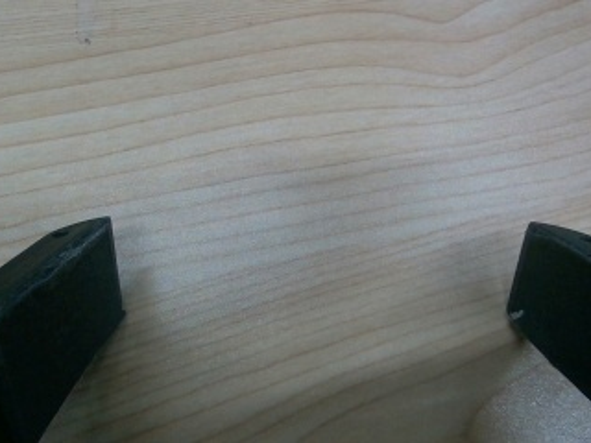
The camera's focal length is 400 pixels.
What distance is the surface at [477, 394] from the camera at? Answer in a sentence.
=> The distance from the camera to the surface at [477, 394] is 96 millimeters.
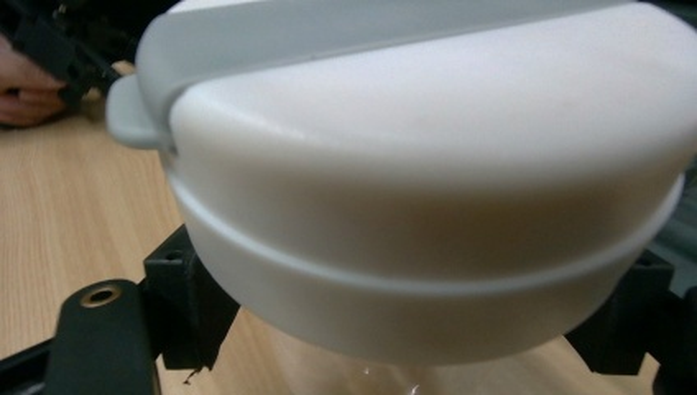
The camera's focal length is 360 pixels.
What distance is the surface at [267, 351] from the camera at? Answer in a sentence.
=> The distance from the camera to the surface at [267, 351] is 158 millimeters.
